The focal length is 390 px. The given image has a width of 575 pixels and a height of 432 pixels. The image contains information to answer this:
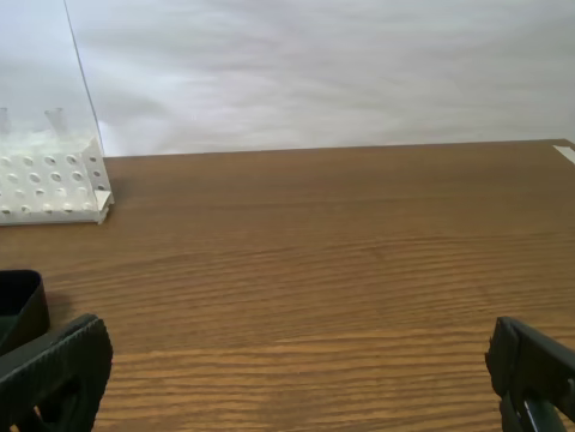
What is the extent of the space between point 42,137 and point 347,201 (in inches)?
13.95

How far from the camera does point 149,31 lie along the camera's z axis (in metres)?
0.521

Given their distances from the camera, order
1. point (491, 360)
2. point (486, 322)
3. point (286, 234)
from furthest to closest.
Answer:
point (286, 234) > point (486, 322) > point (491, 360)

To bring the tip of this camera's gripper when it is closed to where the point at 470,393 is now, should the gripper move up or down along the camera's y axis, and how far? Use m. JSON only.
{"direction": "down", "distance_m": 0.095}

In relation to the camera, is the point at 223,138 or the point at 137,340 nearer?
the point at 137,340

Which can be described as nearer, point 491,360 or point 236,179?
point 491,360

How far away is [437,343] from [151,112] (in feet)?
1.604

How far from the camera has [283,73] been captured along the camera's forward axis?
0.565m

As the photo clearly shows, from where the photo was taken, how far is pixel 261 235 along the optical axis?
43.2 cm

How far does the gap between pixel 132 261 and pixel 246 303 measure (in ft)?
0.441

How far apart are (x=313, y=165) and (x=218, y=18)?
0.767ft

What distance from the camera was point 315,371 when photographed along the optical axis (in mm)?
286

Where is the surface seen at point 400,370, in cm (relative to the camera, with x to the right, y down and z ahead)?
(8.4, 11.4, 28.5)

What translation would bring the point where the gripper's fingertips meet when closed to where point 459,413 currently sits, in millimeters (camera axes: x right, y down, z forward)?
(112, 102, 158)

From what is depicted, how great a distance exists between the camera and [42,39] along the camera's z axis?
1.687ft

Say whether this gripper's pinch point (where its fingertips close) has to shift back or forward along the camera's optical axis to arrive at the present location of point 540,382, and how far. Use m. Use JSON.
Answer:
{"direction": "back", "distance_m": 0.024}

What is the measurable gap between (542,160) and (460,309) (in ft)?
1.301

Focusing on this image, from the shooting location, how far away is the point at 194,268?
1.272 feet

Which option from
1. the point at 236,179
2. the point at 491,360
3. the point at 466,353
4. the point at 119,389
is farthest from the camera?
the point at 236,179

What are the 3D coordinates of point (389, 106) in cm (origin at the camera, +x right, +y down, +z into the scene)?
(16.0, -17.1, 60.6)

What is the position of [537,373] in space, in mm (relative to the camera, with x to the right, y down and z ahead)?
(49, 31, 75)

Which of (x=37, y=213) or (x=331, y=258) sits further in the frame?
(x=37, y=213)

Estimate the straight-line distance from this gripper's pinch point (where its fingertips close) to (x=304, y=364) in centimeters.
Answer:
21.1

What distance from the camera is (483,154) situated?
0.614m

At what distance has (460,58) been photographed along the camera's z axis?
575 millimetres

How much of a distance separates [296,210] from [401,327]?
20.1 cm

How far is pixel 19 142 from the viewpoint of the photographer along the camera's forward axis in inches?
16.58
